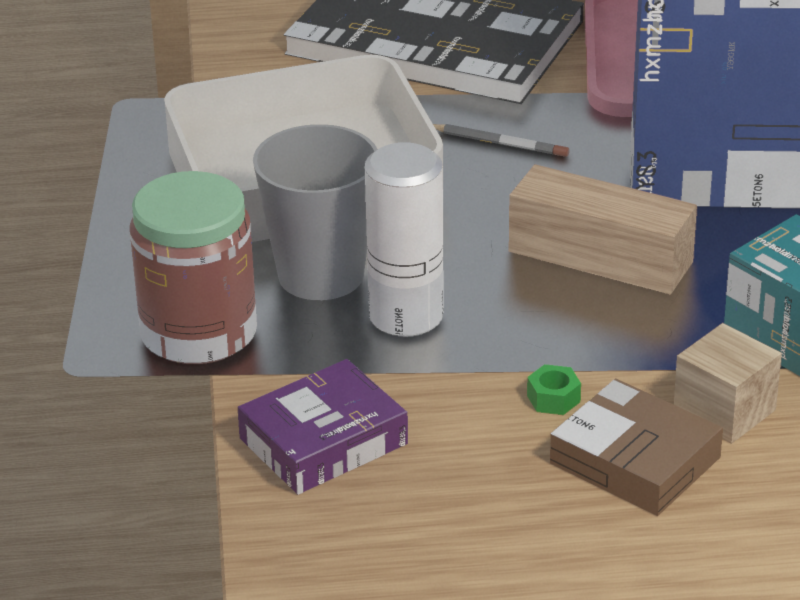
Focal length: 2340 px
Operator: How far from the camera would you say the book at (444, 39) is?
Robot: 1.96 metres.
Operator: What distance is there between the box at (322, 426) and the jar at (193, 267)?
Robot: 0.14 metres.
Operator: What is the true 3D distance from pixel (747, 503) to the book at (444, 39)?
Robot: 0.60 metres.
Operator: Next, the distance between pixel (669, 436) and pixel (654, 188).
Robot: 0.31 metres.
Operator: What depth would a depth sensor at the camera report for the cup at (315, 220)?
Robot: 1.64 metres.
